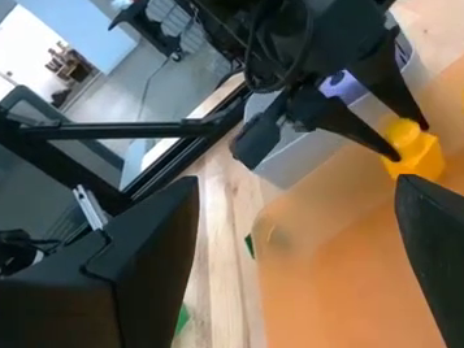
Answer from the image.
which way would the orange tray at 345,303 have to go, left or right, to be in the middle of the frame horizontally? Left
As seen in this image, should the gripper go up or down to move away from the orange tray at 345,303? Up
